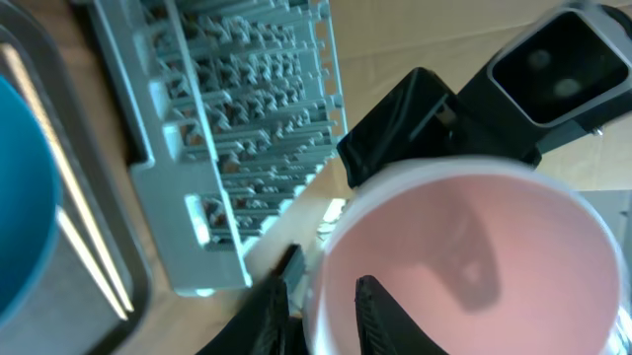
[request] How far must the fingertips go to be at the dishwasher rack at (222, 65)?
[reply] The fingertips are 16.4 in from the dishwasher rack at (222, 65).
